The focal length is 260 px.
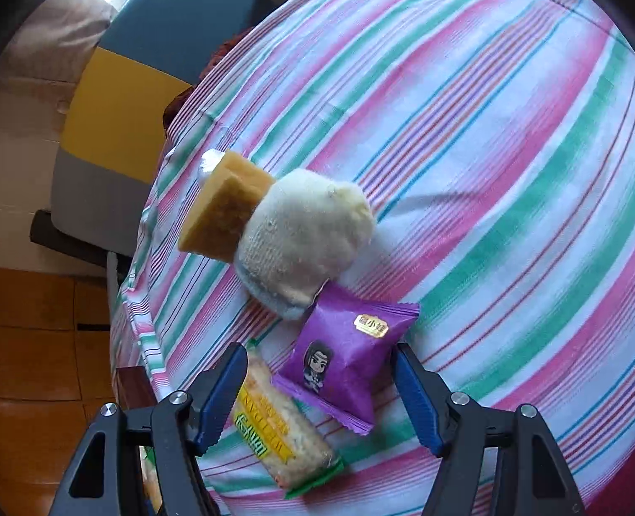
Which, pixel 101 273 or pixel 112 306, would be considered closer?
pixel 112 306

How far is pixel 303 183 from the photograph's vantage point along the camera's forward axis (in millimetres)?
117

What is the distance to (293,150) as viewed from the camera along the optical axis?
0.611ft

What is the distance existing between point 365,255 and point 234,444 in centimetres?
20.0

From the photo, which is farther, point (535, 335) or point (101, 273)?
point (101, 273)

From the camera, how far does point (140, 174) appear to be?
2.372 ft

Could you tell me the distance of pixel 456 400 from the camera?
0.220ft

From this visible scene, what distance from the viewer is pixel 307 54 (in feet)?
0.649

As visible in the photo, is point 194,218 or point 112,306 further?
point 112,306

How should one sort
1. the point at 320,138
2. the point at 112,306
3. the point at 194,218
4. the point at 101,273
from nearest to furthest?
the point at 194,218 < the point at 320,138 < the point at 112,306 < the point at 101,273

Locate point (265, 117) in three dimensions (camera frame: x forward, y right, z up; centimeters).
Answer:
(21.5, -4.8, 13.3)

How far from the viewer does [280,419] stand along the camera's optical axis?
0.132 meters

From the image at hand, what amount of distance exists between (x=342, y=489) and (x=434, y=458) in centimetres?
6.7

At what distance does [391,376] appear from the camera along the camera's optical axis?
0.115 metres

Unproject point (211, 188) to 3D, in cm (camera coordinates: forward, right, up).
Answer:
(13.9, -6.2, 4.1)

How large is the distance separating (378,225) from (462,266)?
5.0 centimetres

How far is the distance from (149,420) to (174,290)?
0.786ft

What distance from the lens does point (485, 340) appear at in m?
0.092

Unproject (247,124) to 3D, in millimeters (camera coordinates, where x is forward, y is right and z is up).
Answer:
(232, -71, 138)

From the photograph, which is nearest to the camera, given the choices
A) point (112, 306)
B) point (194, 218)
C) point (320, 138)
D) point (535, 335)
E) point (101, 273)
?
point (535, 335)

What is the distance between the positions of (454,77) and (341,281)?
0.149 m

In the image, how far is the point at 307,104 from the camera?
0.609 ft

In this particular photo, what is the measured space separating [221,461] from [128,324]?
40.6 cm
